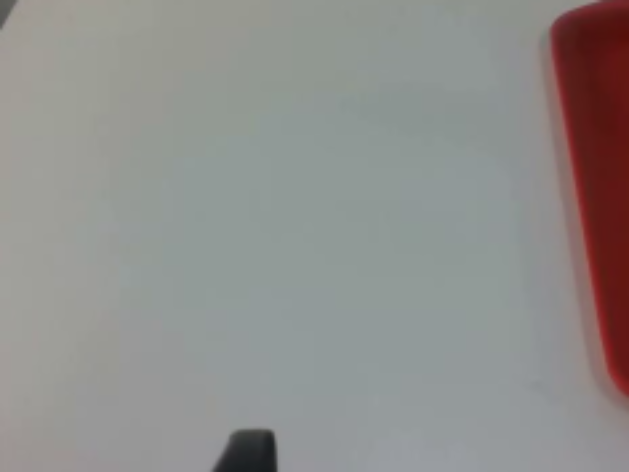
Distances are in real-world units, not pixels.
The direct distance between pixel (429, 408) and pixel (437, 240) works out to 12 centimetres.
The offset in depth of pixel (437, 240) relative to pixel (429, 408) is 8 centimetres.
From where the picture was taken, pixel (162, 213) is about 53 centimetres away.
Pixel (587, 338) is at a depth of 47 centimetres.
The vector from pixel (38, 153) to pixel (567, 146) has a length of 36 centimetres.
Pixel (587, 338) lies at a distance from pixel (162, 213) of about 27 centimetres.
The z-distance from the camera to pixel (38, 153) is 57 centimetres.
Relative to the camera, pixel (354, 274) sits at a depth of 50 centimetres.
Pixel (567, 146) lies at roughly 57 centimetres from the camera.
